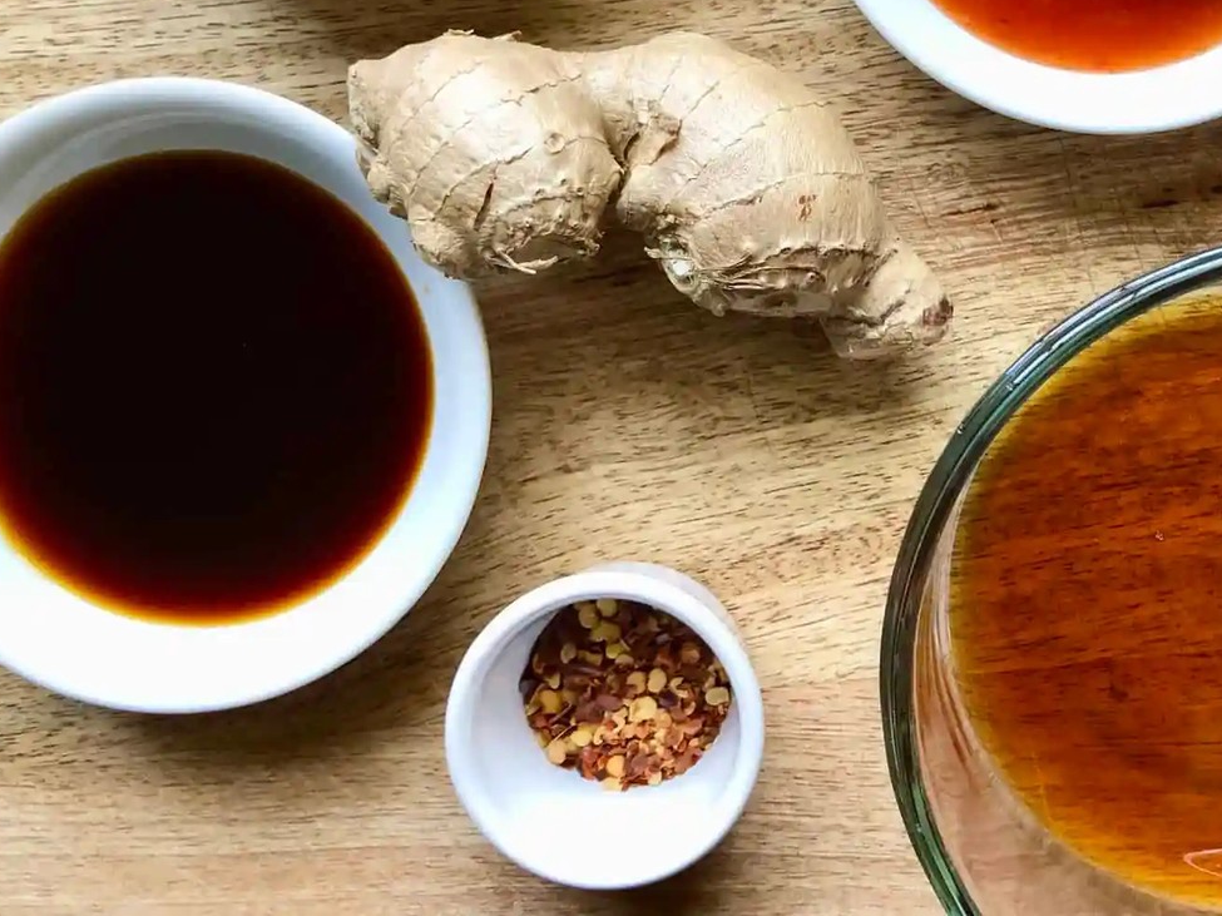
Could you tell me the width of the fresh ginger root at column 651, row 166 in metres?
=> About 0.038 m
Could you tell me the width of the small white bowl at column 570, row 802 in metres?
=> About 0.051 m
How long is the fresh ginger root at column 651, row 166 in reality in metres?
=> About 0.099 m
